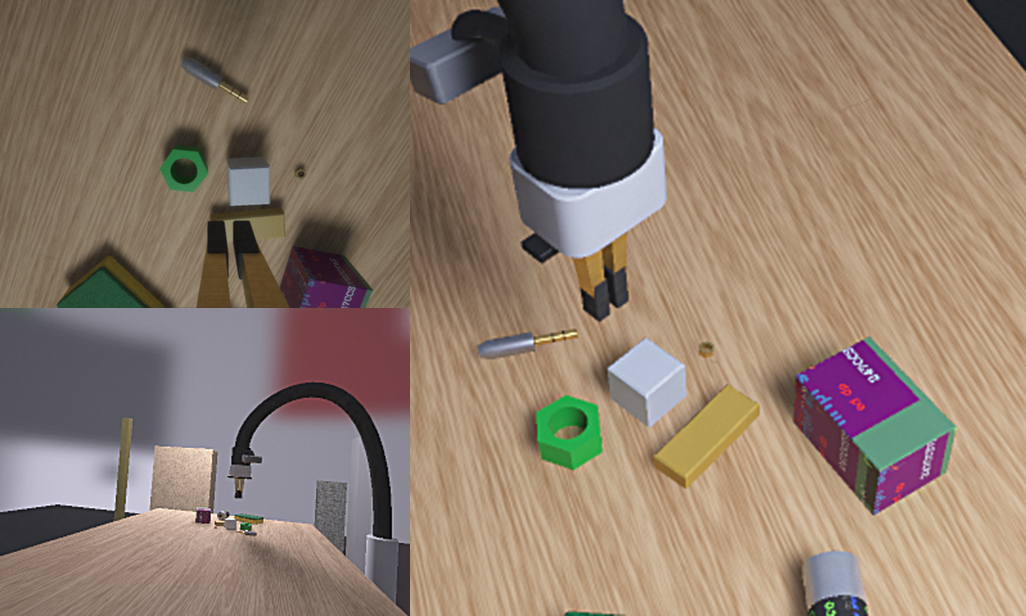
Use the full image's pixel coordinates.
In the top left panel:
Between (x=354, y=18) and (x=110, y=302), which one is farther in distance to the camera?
(x=110, y=302)

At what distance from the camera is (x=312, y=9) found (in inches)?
8.40

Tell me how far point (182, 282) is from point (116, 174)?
5.51 inches

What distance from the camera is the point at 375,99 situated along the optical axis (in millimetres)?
230

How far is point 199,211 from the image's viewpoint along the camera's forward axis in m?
0.258

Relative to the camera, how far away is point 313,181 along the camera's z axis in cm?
24.9

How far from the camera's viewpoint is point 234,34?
219 mm

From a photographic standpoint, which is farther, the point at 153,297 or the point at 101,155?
the point at 153,297

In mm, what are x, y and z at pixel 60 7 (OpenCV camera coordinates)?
(-125, -126, 216)

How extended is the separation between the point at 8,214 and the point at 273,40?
314 millimetres

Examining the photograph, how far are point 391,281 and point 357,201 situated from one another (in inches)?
4.16

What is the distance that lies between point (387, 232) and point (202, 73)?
0.246 metres

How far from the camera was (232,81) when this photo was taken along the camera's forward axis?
8.98 inches

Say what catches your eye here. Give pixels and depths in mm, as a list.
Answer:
- plug (210, 77): 215 mm
- box (323, 281): 218 mm
- nut (179, 180): 237 mm
- block (258, 220): 243 mm

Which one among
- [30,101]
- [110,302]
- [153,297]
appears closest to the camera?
[30,101]

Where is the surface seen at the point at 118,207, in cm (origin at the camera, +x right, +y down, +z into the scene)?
(-8.9, 5.5, 25.9)

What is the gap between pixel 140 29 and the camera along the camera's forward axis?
21.9cm

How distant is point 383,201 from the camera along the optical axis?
0.827 ft
